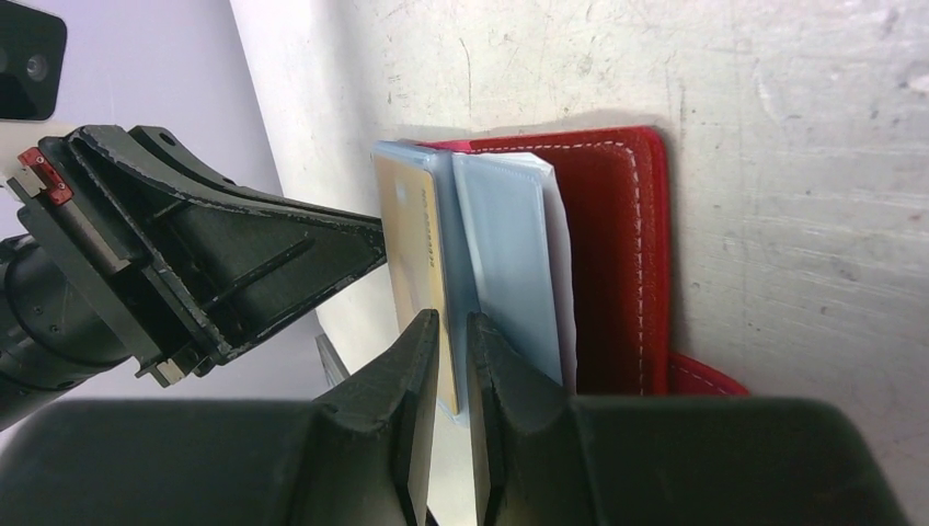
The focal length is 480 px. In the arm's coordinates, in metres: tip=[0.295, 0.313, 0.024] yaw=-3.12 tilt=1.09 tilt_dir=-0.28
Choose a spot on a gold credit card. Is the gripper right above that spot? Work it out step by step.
Gold credit card: pixel (404, 181)
Spot straight below the gripper: (451, 320)
Offset right in the image ≈ -0.033 m
Offset up in the image ≈ 0.034 m
Image right, in the arm's axes = (cos(yaw), sin(yaw)) = (cos(-3.12), sin(-3.12)) = (-1.000, -0.022)
Image up, in the arm's axes = (-sin(yaw), cos(yaw)) = (0.022, -1.000)
Move = offset right × image right + offset up × image up = -0.033 × (-1.000, -0.022) + 0.034 × (0.022, -1.000) = (0.034, -0.033) m
Goal = tip + move = (0.295, 0.313) + (0.034, -0.033) = (0.329, 0.280) m
Distance to move = √(0.034² + (-0.033)²) = 0.047 m
Lined up (within 0.02 m)? 0.047 ≥ 0.02, so no
